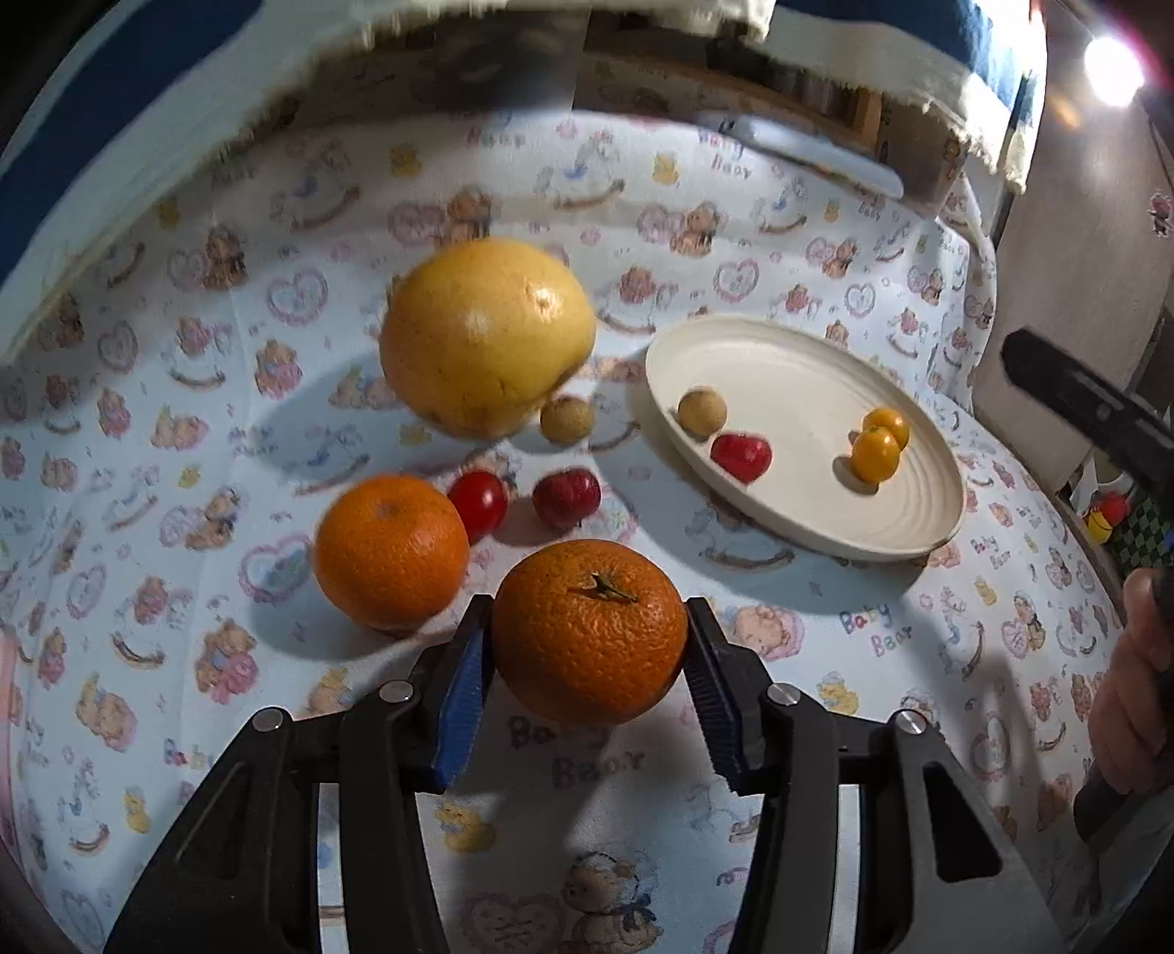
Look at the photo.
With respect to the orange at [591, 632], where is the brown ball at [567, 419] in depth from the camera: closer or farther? farther
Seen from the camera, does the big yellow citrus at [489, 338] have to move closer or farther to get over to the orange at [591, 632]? closer
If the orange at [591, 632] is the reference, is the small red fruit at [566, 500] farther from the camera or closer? farther
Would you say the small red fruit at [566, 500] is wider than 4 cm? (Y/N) N
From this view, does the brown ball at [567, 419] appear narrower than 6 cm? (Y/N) Y
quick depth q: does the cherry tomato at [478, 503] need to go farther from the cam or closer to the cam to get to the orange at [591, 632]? closer
